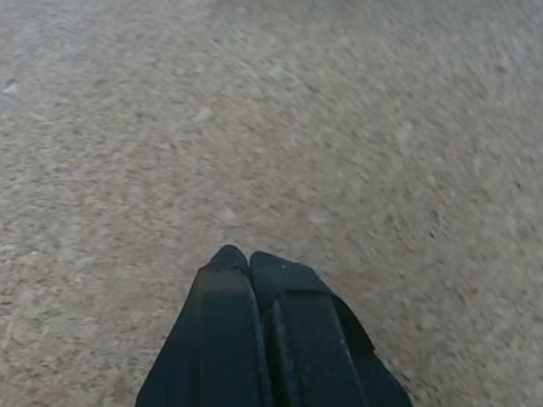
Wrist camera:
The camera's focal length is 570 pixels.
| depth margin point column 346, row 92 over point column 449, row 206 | 27 millimetres |
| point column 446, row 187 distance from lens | 124 millimetres |
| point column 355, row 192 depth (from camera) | 125 millimetres |
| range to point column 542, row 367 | 97 millimetres |
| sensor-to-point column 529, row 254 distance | 112 millimetres |
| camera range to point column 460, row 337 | 101 millimetres |
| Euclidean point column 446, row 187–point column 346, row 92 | 39 millimetres |
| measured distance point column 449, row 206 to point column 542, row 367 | 37 millimetres |
